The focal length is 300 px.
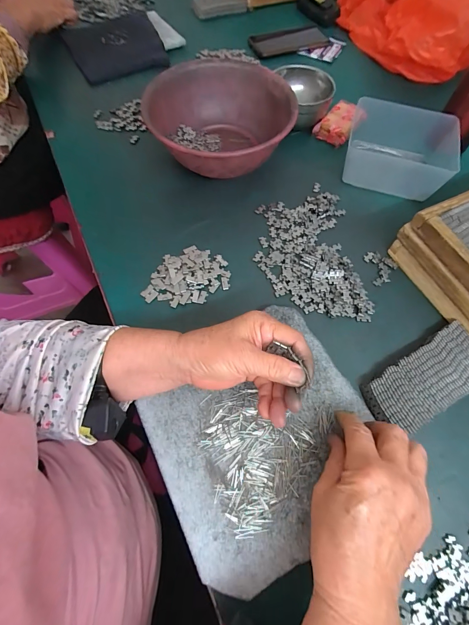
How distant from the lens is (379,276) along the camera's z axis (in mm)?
392

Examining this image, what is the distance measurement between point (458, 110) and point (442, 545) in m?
0.573

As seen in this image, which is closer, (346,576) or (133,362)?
(346,576)

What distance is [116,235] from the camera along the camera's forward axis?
1.424ft

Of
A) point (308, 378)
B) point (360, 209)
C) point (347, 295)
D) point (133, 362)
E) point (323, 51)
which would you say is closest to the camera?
point (308, 378)

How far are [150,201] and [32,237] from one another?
1.534 ft

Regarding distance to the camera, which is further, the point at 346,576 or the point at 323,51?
the point at 323,51

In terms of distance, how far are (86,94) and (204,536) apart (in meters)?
0.727

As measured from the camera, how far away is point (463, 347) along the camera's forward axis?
334 millimetres

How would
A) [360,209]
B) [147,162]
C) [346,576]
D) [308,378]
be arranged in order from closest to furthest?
1. [346,576]
2. [308,378]
3. [360,209]
4. [147,162]

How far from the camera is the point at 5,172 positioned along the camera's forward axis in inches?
24.57

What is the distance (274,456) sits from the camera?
295 millimetres

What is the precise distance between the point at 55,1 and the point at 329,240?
2.414ft

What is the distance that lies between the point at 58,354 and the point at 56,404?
44 mm

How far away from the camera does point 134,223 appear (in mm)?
443

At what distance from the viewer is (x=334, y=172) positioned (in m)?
0.474

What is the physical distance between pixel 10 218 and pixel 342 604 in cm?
88.8

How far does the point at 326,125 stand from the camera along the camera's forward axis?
1.624 feet

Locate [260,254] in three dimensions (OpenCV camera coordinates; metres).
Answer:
(0.037, -0.079, 0.406)

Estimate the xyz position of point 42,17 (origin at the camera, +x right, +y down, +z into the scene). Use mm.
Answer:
(-378, -583, 609)

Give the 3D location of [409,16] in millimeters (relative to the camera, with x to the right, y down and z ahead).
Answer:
(330, -556, 545)

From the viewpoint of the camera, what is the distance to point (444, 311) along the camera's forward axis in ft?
1.190

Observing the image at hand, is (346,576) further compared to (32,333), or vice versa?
(32,333)
